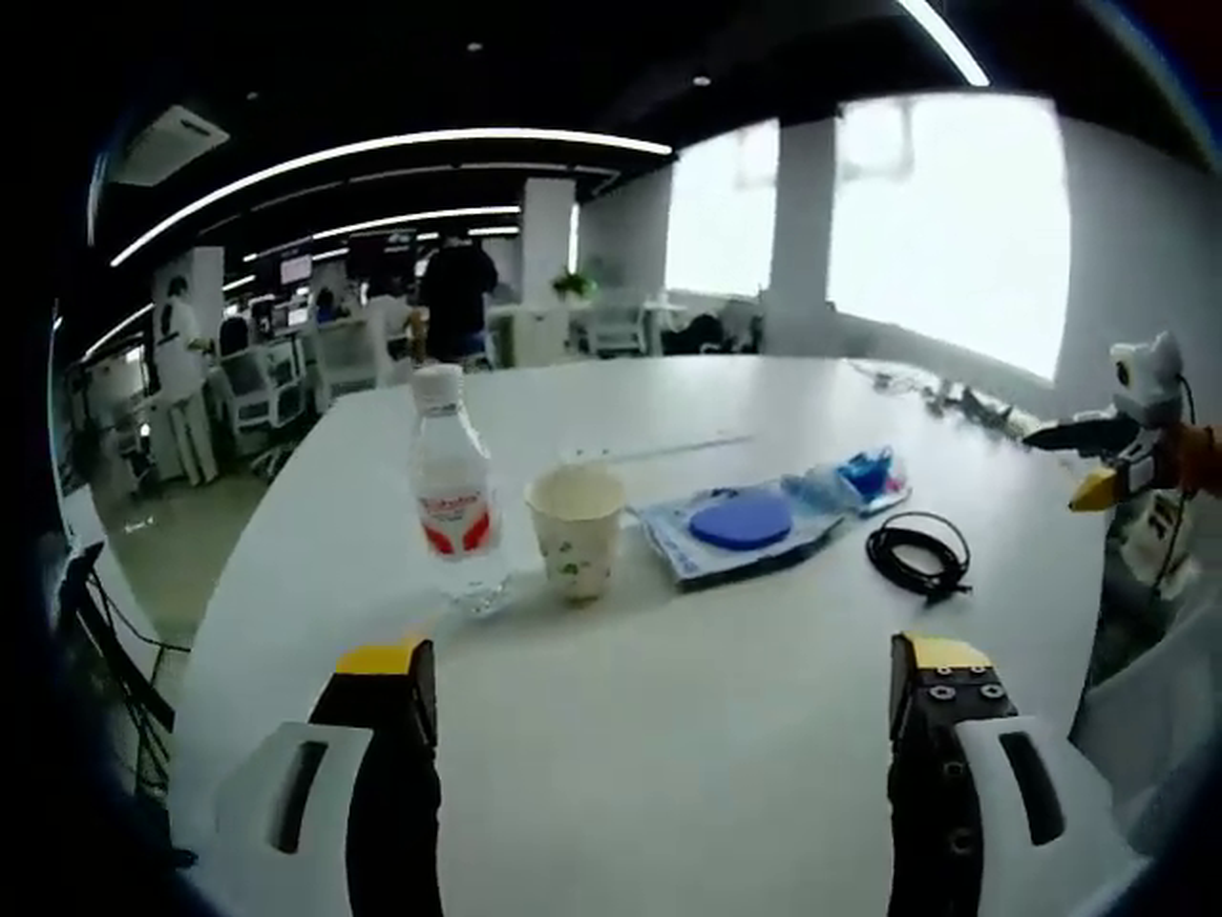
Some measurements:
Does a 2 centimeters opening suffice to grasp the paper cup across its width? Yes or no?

no

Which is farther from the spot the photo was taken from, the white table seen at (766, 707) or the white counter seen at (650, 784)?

the white table

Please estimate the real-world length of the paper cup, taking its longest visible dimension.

10.3 centimeters

